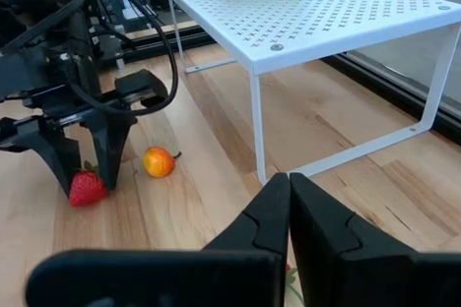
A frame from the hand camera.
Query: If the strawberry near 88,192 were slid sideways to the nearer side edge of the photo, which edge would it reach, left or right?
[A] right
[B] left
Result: B
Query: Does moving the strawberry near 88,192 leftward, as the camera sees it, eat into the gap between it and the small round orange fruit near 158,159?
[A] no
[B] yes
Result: A
